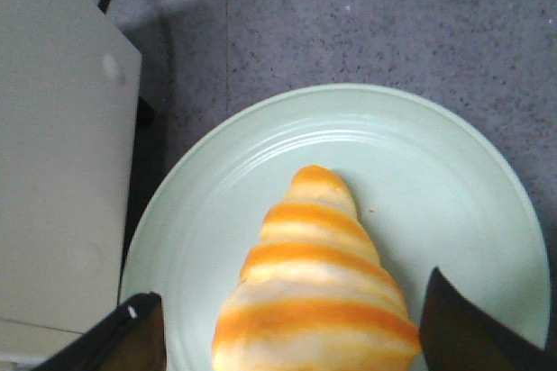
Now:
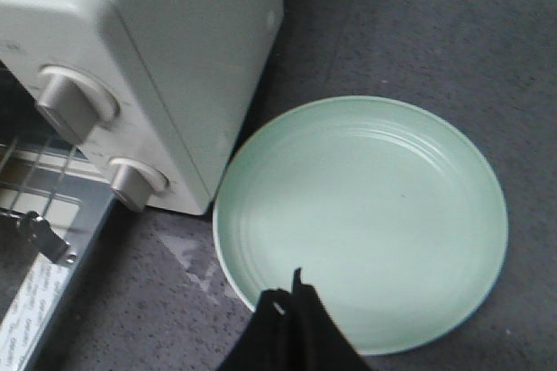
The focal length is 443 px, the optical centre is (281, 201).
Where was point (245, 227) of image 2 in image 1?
[177, 346]
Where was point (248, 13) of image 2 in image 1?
[47, 76]
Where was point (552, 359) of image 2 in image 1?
out of view
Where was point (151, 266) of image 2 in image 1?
out of view
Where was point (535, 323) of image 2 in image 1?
out of view
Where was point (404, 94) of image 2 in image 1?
[323, 78]
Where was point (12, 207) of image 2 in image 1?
out of view
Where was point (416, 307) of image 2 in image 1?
out of view
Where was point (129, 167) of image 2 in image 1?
out of view
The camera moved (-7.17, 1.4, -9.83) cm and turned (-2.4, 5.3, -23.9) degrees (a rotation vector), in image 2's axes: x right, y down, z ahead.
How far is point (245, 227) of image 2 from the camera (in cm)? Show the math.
Same point in image 1: (177, 346)
Lens distortion: small
With the camera's turn undone = (177, 346) rotated by (2.4, -5.3, 23.9) degrees = (87, 267)
Parallax in x = 87 − 245 = -158 px
Pixels from centre = 87 − 281 = -194 px
Depth = (focal length × move right − pixels from centre × move ahead) ÷ parallax = (443 × (-7.17) − (-194) × (-9.83)) ÷ (-158) = (-3176.31 − 1907.02) ÷ (-158) = -5083.33 ÷ (-158) = 32.2 cm
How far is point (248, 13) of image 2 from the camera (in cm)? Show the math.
Same point in image 1: (47, 76)
Lens distortion: small
With the camera's turn undone = (47, 76) rotated by (2.4, -5.3, 23.9) degrees = (70, -50)
Parallax in x = 70 − 248 = -178 px
Pixels from centre = 70 − 281 = -211 px
Depth = (focal length × move right − pixels from centre × move ahead) ÷ parallax = (443 × (-7.17) − (-211) × (-9.83)) ÷ (-178) = (-3176.31 − 2074.13) ÷ (-178) = -5250.44 ÷ (-178) = 29.5 cm
